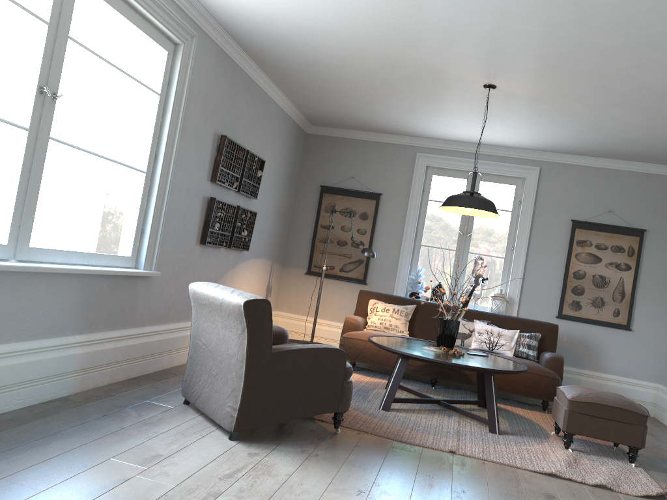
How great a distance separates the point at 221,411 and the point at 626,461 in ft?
9.48

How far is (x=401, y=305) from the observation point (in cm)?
635

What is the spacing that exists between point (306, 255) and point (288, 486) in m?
4.72

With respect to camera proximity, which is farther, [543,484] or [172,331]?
[172,331]

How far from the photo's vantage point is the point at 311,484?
8.91ft

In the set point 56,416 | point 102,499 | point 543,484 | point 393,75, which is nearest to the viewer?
point 102,499

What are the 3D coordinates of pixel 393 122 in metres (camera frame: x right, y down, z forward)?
(0.68, -1.39, 6.48)

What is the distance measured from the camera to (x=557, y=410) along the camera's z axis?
436 centimetres

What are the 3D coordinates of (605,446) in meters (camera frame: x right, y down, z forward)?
(2.08, 1.53, 4.41)

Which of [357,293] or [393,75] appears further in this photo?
[357,293]

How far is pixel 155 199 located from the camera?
4127mm

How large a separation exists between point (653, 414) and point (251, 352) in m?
5.15

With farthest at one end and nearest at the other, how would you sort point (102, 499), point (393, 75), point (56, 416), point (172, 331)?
point (393, 75) → point (172, 331) → point (56, 416) → point (102, 499)

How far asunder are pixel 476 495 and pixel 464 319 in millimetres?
3203

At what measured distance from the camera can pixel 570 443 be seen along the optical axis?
408 cm

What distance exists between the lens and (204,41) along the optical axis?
176 inches

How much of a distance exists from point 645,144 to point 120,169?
70.4 feet

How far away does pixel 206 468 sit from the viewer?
8.85 feet

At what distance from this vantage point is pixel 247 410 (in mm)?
3149

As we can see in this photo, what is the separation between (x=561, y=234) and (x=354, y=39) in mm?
3644

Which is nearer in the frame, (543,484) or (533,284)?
(543,484)

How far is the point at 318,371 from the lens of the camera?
3.40 m

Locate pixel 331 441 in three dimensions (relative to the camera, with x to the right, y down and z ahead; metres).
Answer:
(-0.01, 1.16, 3.43)
